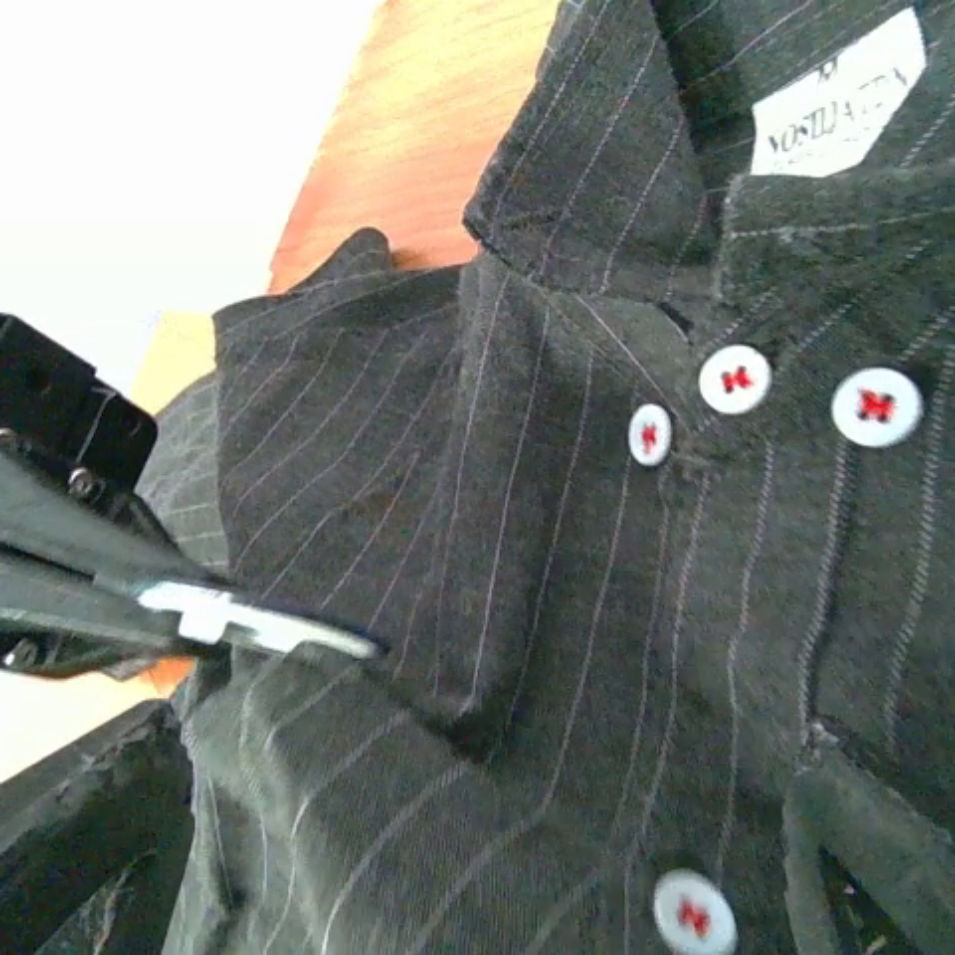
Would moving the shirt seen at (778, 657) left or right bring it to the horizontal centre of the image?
Left
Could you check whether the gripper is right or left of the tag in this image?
Left
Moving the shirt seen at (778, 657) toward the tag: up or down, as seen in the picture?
Up
